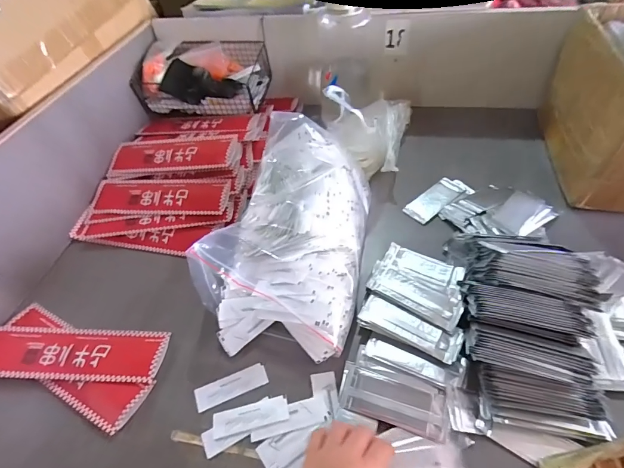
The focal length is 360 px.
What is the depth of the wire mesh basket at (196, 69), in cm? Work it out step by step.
Endpoints: (129, 81), (270, 81)
Physical span ≈ 30.5 cm
Span in pixels = 270 − 129 = 141 px
Distance from the camera = focal length × physical span / span in pixels = 360 × 30.5 / 141 = 77.9 cm
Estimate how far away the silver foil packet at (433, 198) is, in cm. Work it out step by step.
Endpoints: (409, 216), (461, 181)
Physical span ≈ 11.3 cm
Span in pixels = √((461 − 409)² + (216 − 181)²) = 63 px
Distance from the camera = focal length × physical span / span in pixels = 360 × 11.3 / 63 = 64.6 cm
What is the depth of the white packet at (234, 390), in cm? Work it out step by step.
Endpoints: (196, 402), (265, 371)
Physical span ≈ 10.0 cm
Span in pixels = √((265 − 196)² + (402 − 371)²) = 76 px
Distance from the camera = focal length × physical span / span in pixels = 360 × 10.0 / 76 = 47.4 cm
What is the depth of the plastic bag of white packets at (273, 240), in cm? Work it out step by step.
Endpoints: (309, 117), (309, 356)
Physical span ≈ 35.8 cm
Span in pixels = 356 − 117 = 239 px
Distance from the camera = focal length × physical span / span in pixels = 360 × 35.8 / 239 = 53.9 cm
